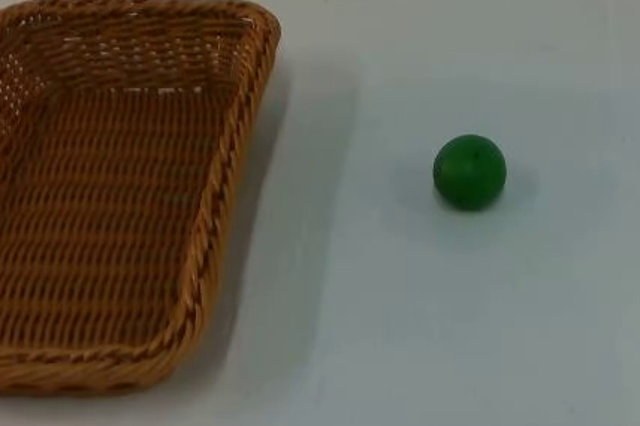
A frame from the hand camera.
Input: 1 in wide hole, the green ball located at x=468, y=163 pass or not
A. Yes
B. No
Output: B
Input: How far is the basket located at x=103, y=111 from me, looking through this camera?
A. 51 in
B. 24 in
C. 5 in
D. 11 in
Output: B
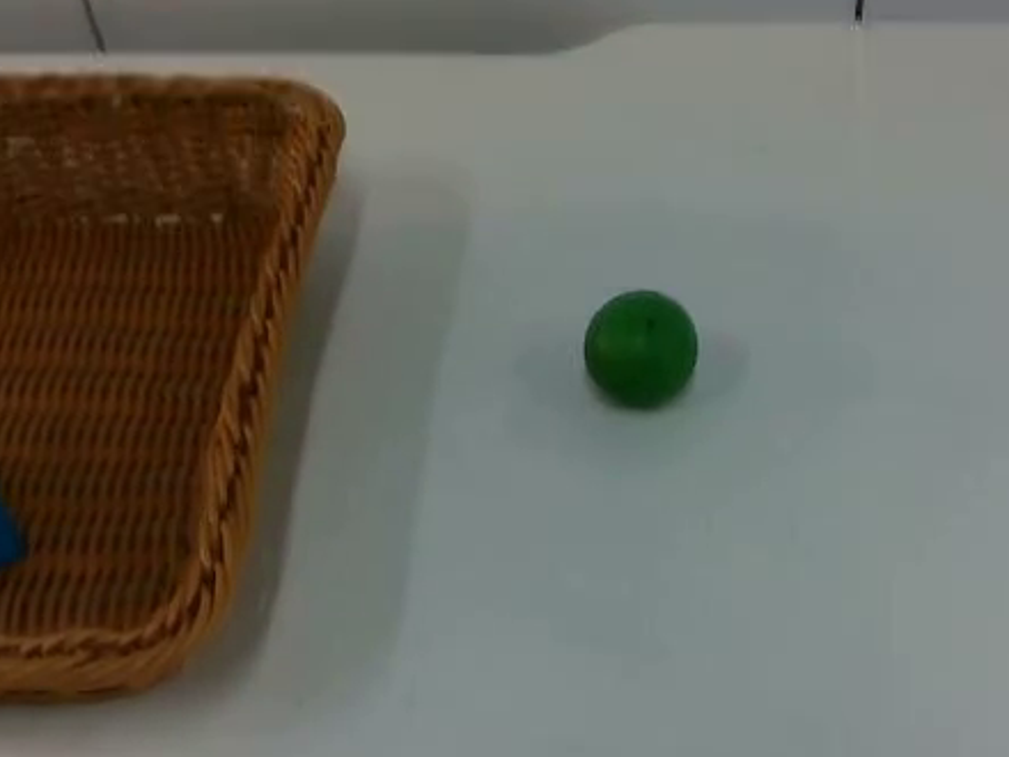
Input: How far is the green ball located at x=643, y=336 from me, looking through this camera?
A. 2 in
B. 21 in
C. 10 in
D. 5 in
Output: B
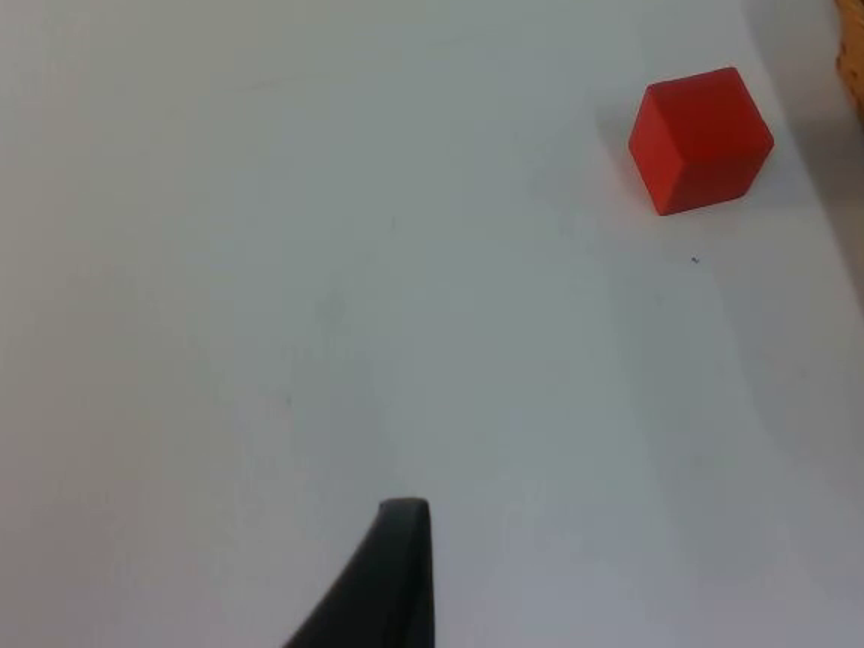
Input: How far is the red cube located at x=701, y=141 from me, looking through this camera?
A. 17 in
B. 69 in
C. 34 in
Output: A
